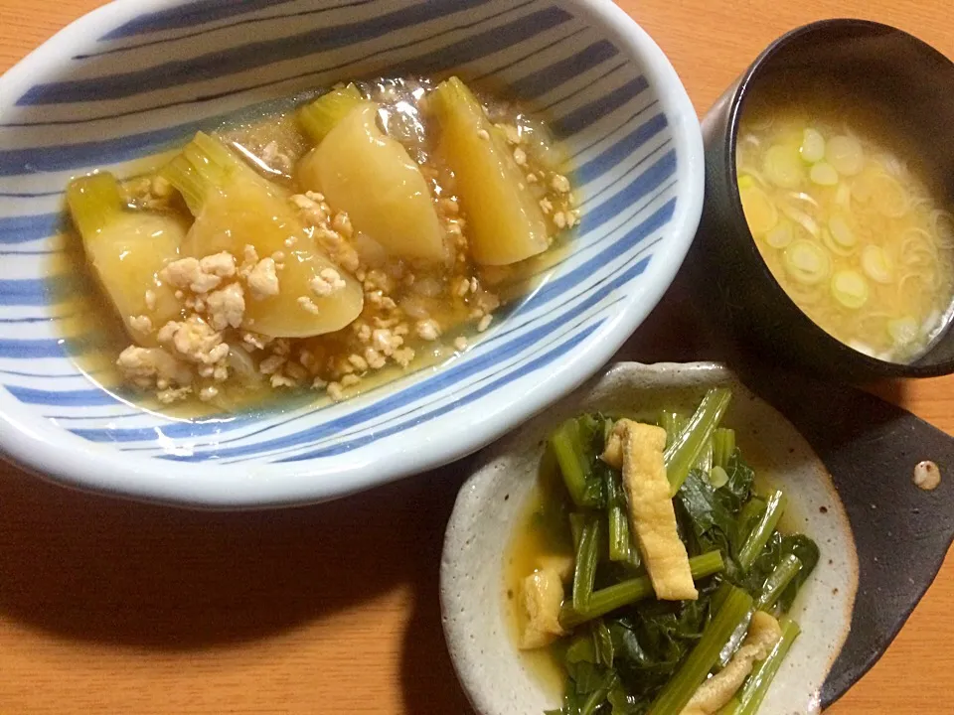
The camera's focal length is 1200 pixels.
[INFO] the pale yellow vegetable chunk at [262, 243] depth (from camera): 32.6 cm
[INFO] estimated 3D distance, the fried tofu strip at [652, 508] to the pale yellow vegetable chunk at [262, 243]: 13.2 cm
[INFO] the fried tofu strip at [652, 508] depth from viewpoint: 34.2 cm
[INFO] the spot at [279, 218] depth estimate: 32.8 cm
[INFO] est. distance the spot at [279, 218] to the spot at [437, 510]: 9.9 cm
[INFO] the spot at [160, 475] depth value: 30.1 cm
